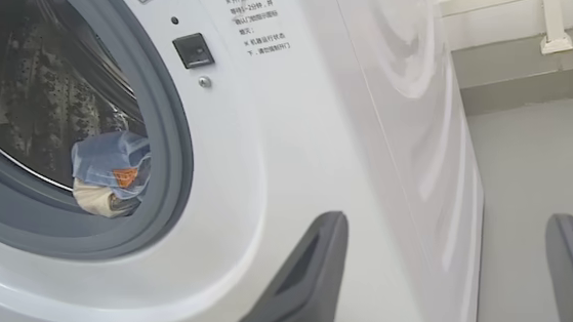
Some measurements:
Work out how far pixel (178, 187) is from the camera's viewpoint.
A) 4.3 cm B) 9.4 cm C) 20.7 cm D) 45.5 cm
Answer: D)
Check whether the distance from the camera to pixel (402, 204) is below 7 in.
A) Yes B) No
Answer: B)
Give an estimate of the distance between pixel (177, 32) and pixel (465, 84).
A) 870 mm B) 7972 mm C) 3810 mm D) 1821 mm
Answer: A)
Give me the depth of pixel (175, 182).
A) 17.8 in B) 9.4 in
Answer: A)
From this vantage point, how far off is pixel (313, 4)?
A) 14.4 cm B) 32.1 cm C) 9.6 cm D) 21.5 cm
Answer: B)
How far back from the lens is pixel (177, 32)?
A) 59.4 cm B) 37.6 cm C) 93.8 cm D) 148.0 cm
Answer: B)
